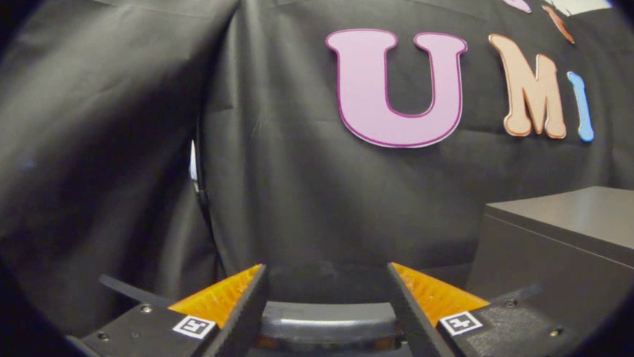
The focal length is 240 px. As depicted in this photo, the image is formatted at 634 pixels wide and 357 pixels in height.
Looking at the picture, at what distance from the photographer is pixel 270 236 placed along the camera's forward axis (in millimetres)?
480

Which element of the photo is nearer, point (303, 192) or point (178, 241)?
point (178, 241)

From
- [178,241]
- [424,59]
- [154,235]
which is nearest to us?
[154,235]

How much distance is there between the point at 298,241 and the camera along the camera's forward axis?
1.615 feet

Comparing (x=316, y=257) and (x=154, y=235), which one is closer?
(x=154, y=235)

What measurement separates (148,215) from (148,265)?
3.73 inches

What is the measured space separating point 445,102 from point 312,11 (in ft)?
1.265

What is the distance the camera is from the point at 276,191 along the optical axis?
476mm

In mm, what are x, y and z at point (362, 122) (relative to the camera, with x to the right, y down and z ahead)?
(90, -126, 453)

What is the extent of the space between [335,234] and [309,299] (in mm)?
208

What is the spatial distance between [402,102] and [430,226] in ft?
1.014

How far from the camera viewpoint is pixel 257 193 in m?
0.460

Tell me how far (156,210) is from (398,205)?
1.519 feet

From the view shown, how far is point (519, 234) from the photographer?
0.191 meters

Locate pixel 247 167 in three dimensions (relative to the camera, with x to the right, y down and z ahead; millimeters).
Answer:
(-133, -22, 441)

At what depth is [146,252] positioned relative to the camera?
296mm

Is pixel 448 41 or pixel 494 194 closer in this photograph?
pixel 448 41

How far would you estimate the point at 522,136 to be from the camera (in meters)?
0.413

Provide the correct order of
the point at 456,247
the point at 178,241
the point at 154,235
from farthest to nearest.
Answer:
the point at 456,247, the point at 178,241, the point at 154,235

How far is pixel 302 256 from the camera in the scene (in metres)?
0.497

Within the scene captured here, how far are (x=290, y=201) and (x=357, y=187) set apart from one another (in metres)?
0.139

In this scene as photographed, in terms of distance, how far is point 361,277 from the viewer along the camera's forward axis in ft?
1.621

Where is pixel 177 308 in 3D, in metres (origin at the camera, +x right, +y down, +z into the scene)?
(-0.065, 0.068, 0.079)
